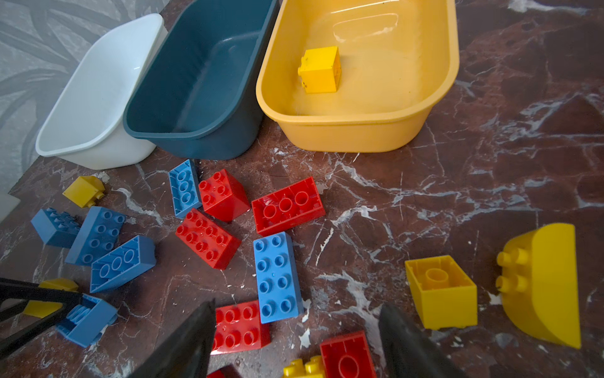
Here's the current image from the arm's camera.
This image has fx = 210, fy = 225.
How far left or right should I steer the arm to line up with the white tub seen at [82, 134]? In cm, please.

33.7 cm to the left

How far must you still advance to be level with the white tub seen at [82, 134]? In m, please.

0.287 m

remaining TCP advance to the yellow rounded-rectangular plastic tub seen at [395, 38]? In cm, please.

24.6 cm

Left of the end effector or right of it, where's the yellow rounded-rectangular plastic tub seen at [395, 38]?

right

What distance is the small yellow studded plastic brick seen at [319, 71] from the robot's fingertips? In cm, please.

22.4 cm

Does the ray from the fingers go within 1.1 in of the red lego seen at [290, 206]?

yep

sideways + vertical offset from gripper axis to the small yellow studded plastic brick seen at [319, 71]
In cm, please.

3.2 cm to the right, 9.1 cm up

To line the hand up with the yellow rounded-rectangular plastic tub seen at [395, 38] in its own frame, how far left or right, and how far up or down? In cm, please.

12.7 cm to the right, 12.5 cm up

